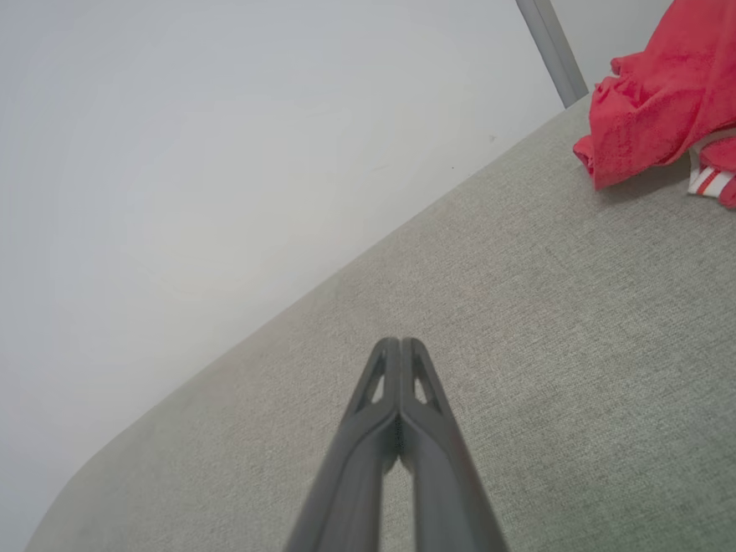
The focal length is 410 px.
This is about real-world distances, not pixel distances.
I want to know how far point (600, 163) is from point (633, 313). 0.080m
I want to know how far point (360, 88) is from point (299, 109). 0.081m
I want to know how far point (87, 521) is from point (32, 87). 0.487m
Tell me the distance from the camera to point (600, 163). 0.207m
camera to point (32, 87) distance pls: 0.480m
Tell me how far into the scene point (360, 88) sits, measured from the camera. 0.519m
